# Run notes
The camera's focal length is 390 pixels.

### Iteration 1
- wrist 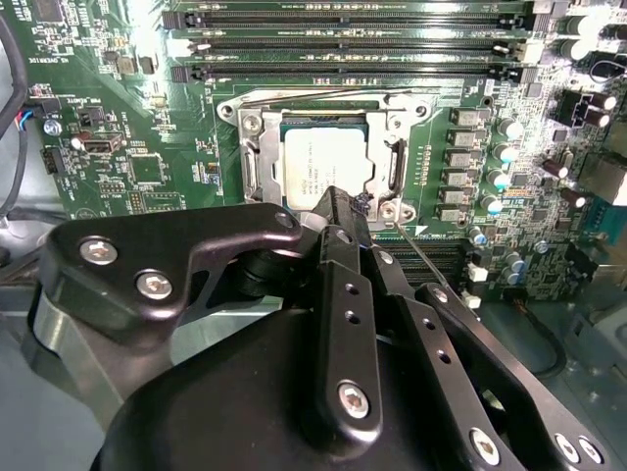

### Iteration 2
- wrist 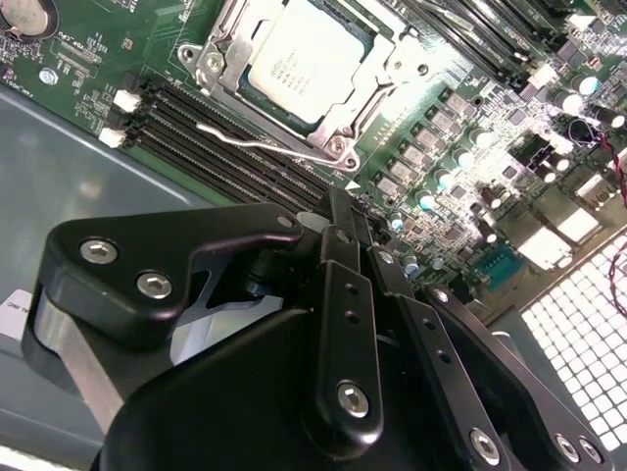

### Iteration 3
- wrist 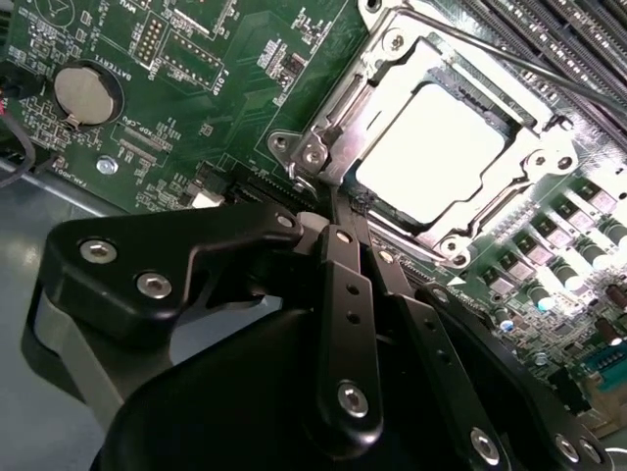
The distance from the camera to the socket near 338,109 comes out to 5.3 inches.
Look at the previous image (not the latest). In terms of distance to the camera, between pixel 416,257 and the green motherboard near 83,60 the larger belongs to pixel 416,257.
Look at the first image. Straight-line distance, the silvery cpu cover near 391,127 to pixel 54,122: 6.5 inches.
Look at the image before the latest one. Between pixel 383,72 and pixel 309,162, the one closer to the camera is pixel 383,72.
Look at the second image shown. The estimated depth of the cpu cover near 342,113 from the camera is 7.3 inches.
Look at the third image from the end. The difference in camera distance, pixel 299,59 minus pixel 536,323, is -1.8 inches.
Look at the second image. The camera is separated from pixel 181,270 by 3.0 inches.
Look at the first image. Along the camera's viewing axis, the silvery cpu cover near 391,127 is 7.3 inches out.
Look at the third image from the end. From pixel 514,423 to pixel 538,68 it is 6.5 inches.
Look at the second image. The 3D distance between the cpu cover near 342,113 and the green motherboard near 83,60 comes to 4.9 inches.
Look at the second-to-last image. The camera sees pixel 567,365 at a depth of 6.8 inches.
